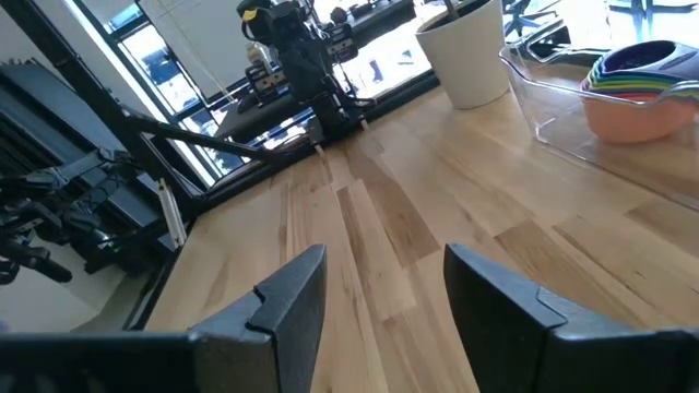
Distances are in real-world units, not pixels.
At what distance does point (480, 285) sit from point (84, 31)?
13.601 feet

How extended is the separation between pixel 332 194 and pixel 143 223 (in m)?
0.55

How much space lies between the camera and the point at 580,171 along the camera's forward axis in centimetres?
34.2

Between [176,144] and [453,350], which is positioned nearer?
[453,350]

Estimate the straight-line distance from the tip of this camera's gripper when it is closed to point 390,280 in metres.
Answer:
0.24

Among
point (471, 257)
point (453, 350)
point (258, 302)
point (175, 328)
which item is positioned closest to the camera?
point (258, 302)

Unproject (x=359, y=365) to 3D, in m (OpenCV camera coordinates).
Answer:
(0.003, 0.134, 0.282)

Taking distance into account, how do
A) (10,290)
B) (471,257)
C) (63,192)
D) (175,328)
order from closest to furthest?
(471,257)
(175,328)
(63,192)
(10,290)

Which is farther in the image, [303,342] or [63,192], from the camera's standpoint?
[63,192]

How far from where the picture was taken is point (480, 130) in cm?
50.1

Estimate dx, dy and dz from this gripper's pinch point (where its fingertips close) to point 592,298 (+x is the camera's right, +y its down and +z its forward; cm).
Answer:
(15.0, 5.0, 13.0)

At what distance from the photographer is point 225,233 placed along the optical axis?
2.057 feet

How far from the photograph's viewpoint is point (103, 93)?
63.1 cm

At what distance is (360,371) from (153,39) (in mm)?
3866

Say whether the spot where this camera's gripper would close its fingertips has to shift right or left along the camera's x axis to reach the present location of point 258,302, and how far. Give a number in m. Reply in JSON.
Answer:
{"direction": "left", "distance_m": 0.029}

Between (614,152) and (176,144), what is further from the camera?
(176,144)

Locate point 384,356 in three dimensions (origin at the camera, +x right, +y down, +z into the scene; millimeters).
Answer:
(22, 125, 278)

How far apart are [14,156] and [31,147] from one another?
101 millimetres

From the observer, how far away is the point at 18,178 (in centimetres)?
66.8

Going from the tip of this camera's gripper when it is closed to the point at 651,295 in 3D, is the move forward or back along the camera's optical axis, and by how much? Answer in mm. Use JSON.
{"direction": "forward", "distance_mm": 114}

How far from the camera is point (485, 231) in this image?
0.34 metres

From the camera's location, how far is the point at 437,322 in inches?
11.05

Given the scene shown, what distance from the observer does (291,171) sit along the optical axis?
0.73 metres

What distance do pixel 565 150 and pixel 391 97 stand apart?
0.45 metres

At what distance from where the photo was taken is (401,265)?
1.155 feet

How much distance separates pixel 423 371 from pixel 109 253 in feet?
2.69

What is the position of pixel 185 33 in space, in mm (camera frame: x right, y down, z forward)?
(-1475, -1414, 3018)
